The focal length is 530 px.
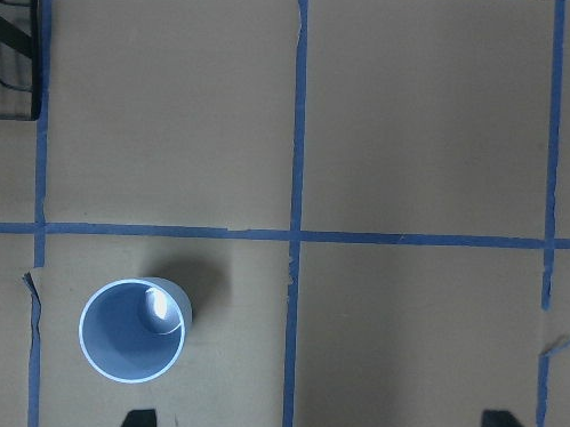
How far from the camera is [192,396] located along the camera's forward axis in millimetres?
495

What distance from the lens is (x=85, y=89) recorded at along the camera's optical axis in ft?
1.633

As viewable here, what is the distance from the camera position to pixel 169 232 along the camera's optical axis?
49.7 cm

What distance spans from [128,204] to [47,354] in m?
0.161

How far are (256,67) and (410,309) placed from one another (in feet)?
0.889

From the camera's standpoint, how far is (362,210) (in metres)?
0.502

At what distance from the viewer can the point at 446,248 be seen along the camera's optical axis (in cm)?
50.3

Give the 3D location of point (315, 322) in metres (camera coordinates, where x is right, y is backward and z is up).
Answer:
(0.029, -0.499, -0.103)

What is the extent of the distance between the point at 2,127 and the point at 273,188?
26.1 cm

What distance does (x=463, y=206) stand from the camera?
50.5 cm

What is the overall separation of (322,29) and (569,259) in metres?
0.319

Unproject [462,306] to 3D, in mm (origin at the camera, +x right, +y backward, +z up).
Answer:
(168, -503, -88)

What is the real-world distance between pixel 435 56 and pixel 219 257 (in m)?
0.278

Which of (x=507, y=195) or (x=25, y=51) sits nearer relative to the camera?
(x=25, y=51)

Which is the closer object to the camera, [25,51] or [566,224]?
[25,51]

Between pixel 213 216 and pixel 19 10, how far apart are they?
0.849ft

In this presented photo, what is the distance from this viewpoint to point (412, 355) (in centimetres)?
50.1

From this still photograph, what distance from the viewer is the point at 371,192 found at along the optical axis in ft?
1.650

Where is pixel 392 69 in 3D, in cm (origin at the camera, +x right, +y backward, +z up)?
(10.1, -50.6, 13.6)

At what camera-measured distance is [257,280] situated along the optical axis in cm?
49.8
